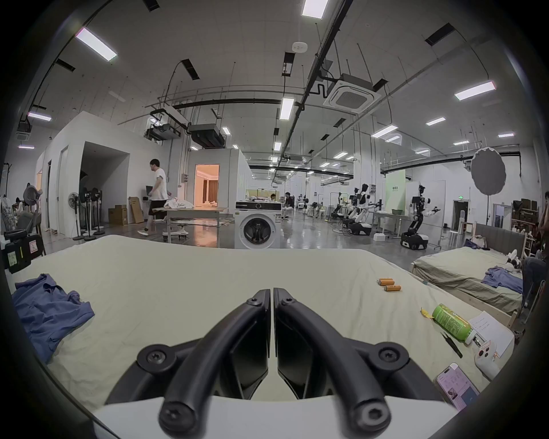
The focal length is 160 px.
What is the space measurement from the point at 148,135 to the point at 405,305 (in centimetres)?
751.1

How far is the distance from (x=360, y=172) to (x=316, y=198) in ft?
8.27

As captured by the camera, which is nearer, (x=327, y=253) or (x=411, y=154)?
(x=327, y=253)

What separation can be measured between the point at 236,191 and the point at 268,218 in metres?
5.08

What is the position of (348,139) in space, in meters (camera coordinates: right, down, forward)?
(3.787, -4.171, 7.162)

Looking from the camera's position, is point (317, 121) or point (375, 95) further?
point (317, 121)

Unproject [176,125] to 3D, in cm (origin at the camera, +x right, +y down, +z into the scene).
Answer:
(-401.9, -385.1, 513.2)

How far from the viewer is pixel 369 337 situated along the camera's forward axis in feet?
0.91

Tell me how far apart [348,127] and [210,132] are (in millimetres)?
5469

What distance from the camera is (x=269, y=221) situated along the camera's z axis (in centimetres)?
201.5

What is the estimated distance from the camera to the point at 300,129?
7.83 m

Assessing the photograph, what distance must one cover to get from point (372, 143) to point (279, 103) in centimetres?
480.6

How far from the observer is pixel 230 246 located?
2.89 meters

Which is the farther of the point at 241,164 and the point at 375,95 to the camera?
the point at 241,164

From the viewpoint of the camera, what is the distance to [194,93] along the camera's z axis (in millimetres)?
4473

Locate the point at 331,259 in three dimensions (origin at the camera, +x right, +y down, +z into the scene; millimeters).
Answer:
(315, 216, 847)

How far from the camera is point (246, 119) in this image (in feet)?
23.67

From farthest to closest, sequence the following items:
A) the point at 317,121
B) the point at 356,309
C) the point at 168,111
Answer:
the point at 317,121 > the point at 168,111 > the point at 356,309

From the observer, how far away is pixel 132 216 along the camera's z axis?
3990 mm

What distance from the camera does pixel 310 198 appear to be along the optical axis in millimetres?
7855

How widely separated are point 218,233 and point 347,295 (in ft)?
6.42

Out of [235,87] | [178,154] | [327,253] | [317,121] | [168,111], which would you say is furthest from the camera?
[317,121]

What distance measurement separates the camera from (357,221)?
4479mm
